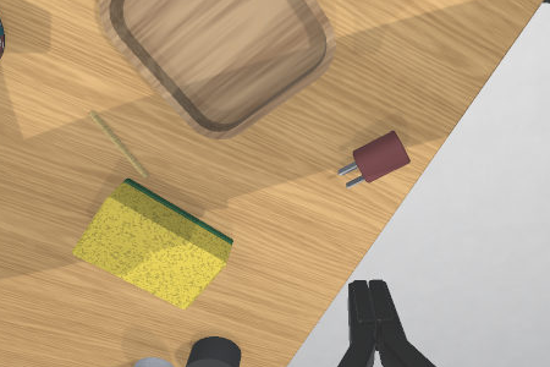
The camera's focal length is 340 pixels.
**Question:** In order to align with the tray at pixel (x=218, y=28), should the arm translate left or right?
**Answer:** left

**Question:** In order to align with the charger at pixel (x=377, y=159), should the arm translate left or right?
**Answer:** right

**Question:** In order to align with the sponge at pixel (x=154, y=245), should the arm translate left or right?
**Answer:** left

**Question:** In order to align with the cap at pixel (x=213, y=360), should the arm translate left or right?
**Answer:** left

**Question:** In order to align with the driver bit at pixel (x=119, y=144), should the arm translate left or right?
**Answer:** left

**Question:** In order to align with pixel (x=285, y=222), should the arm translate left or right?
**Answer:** left

